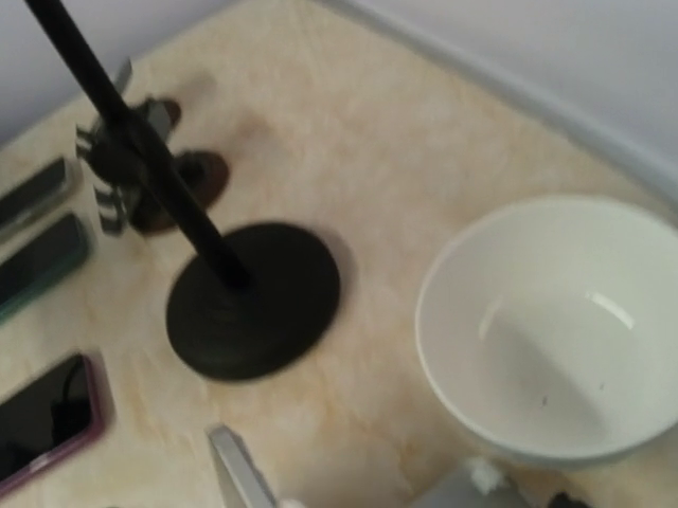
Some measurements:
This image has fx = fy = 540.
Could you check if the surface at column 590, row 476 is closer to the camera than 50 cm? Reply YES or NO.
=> YES
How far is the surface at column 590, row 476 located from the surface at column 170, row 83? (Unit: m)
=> 0.554 m
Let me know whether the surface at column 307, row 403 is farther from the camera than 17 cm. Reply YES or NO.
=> YES
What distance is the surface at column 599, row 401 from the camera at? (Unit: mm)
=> 207 mm
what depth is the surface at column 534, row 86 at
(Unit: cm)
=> 39.6 cm
